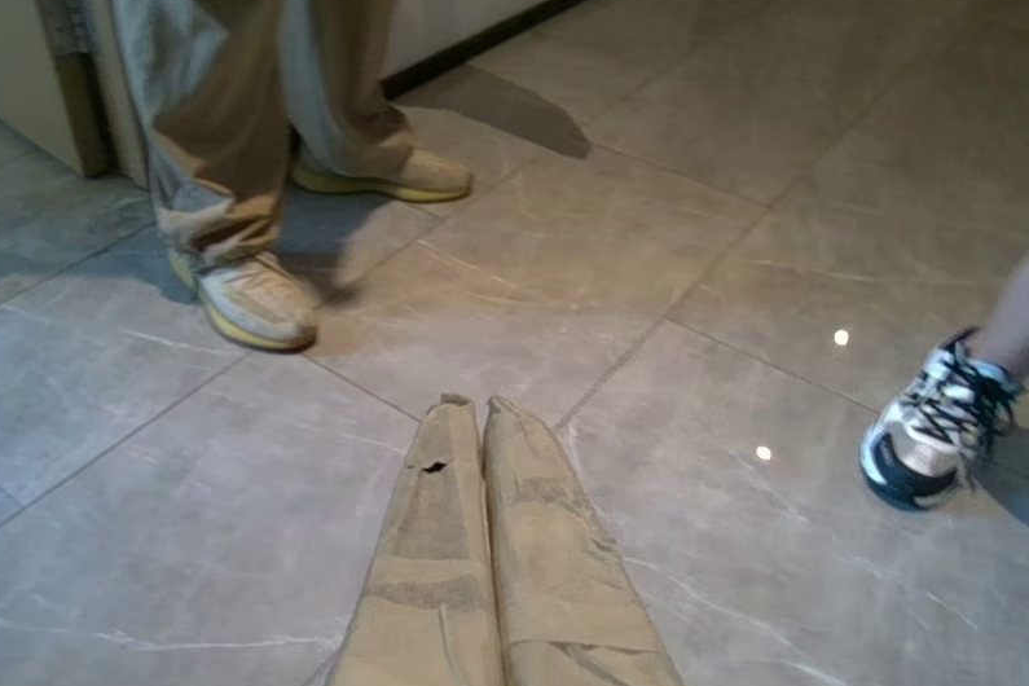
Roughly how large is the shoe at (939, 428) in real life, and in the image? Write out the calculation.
True size ≈ 19.9 cm
Edges: (881, 497), (994, 365)
Size in the image = √((994 − 881)² + (497 − 365)²) = 174 px
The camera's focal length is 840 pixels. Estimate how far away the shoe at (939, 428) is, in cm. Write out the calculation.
Depth = focal length × true size / size in the image = 840 × 19.9 / 174 = 96.1 cm
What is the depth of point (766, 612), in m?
0.90
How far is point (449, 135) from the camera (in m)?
1.65
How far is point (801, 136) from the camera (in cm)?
167.3
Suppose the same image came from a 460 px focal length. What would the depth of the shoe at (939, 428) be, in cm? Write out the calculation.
Depth = focal length × true size / size in the image = 460 × 19.9 / 174 = 52.6 cm
